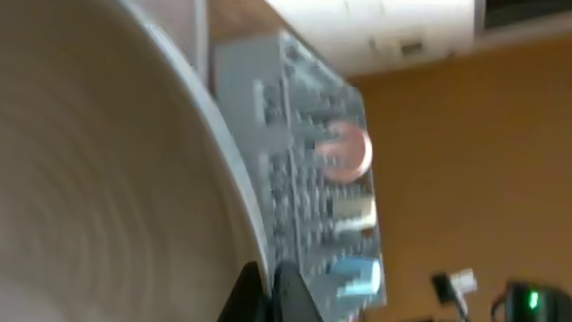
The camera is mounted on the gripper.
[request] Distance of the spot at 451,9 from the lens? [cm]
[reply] 83.7cm
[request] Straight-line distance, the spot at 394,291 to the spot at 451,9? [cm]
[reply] 69.4cm
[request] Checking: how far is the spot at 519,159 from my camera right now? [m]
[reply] 1.047m
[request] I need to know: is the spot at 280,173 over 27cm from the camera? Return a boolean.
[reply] true
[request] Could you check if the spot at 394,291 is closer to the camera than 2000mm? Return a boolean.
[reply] true
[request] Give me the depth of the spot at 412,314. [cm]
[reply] 108.7cm
